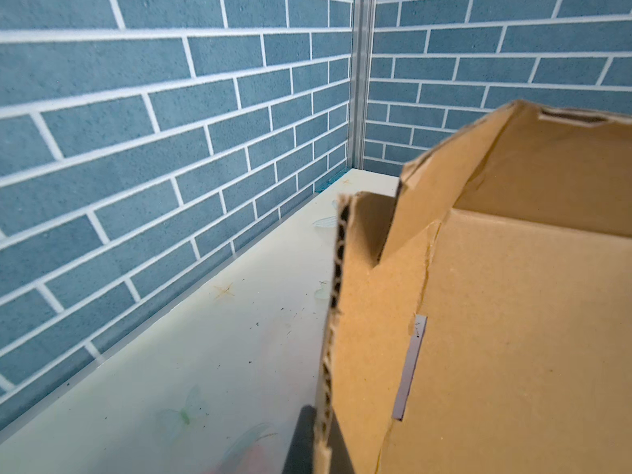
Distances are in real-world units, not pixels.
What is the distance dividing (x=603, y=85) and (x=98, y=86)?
0.700m

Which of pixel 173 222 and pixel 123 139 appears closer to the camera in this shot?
pixel 123 139

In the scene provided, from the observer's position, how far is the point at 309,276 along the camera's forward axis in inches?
14.86

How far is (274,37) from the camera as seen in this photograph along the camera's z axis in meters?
0.422

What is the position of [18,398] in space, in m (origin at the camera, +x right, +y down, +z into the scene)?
(-0.292, 0.147, 0.252)

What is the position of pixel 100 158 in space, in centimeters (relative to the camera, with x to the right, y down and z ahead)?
(-20.8, -6.9, 26.8)

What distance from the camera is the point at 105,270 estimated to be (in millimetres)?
294

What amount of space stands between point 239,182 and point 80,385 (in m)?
0.297

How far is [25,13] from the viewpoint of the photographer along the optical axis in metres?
0.211

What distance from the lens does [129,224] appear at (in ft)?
0.996

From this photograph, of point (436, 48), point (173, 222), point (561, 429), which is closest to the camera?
point (561, 429)

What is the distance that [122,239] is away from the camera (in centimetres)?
30.1

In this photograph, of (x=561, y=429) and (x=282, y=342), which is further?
(x=282, y=342)

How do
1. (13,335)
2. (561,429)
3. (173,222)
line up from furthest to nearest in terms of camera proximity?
(173,222) → (13,335) → (561,429)

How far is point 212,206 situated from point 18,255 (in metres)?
0.204

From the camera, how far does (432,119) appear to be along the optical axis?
2.034ft

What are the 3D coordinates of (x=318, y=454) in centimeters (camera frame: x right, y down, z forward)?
(0.1, 5.0, 6.3)

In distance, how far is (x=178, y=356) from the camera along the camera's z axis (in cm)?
28.1

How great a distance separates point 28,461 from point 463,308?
352 mm

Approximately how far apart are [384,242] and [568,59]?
61.4 centimetres

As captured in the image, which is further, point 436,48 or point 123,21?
point 436,48

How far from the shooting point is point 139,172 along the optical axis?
0.301 m

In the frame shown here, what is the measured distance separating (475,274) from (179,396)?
0.880 feet
